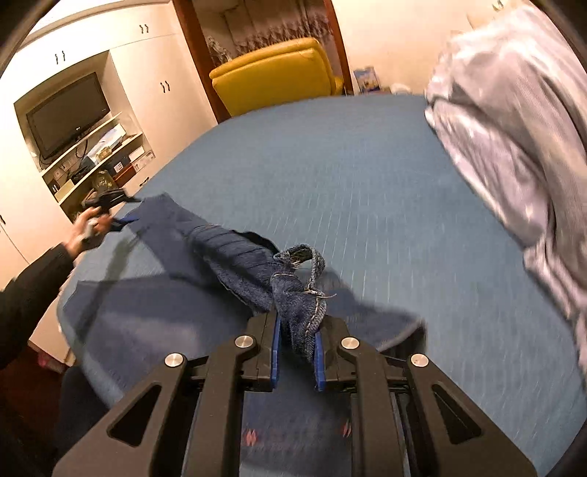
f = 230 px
Input: Let me know the depth of the yellow armchair located at (275, 77).
A. 122 cm
B. 231 cm
Output: A.
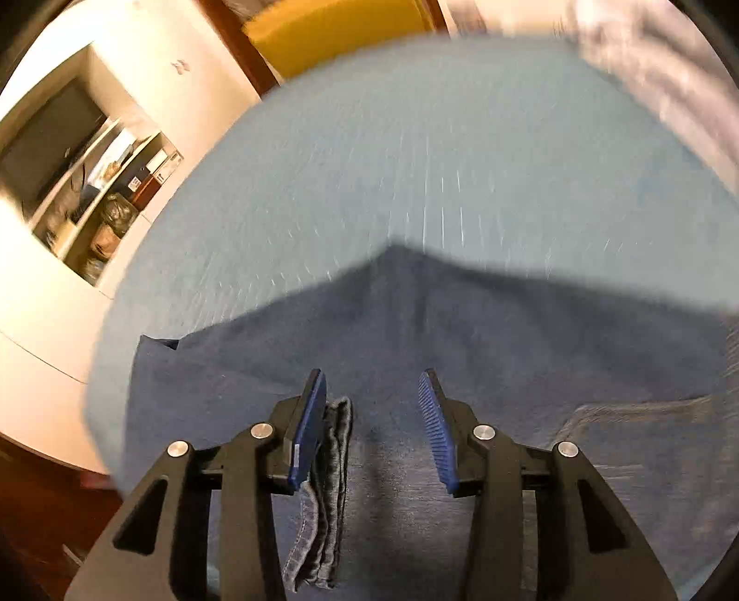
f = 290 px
Input: Let me know the depth of the pant hems located at (334, 445).
A. 29 cm
B. 17 cm
Output: B.
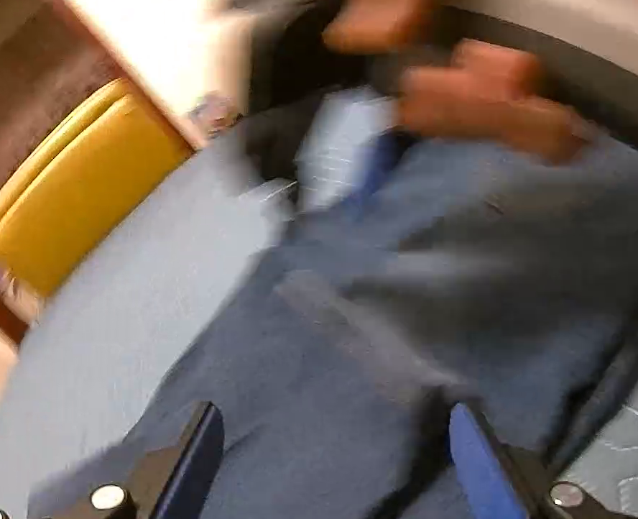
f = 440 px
Input: Let me know the depth of the yellow chair located at (75, 192).
A. 76 cm
B. 145 cm
C. 278 cm
D. 39 cm
Output: B.
